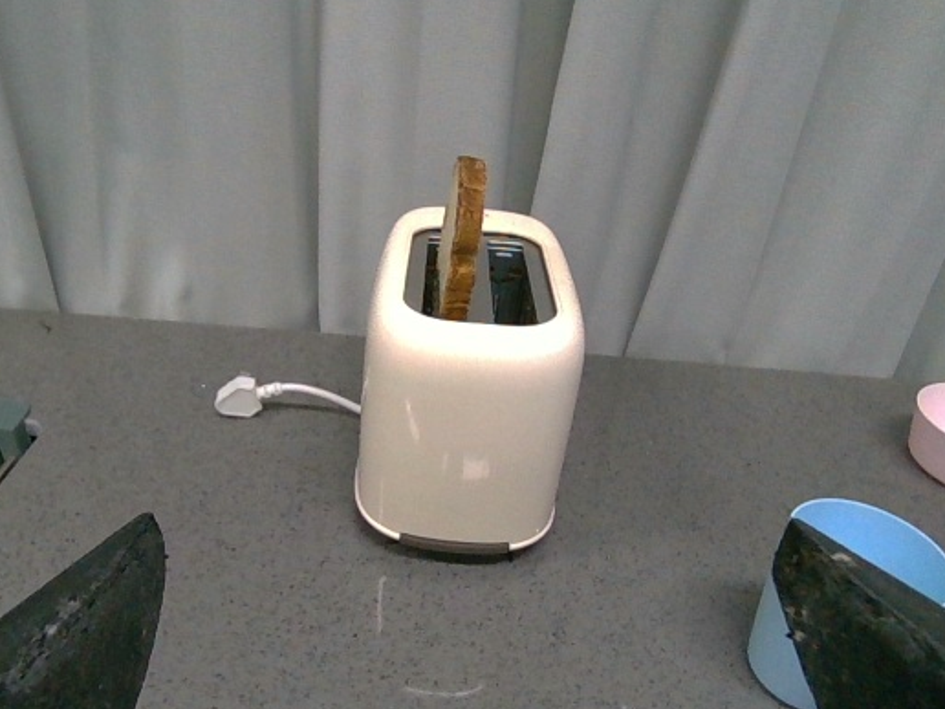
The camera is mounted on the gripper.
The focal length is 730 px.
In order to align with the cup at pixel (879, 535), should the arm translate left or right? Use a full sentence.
The cup at pixel (879, 535) is positioned to the gripper's right.
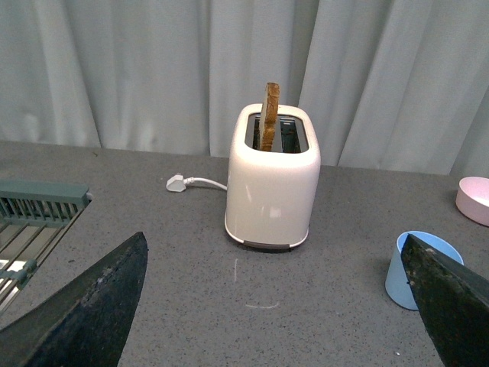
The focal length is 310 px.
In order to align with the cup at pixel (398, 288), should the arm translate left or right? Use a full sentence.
The cup at pixel (398, 288) is positioned to the gripper's right.
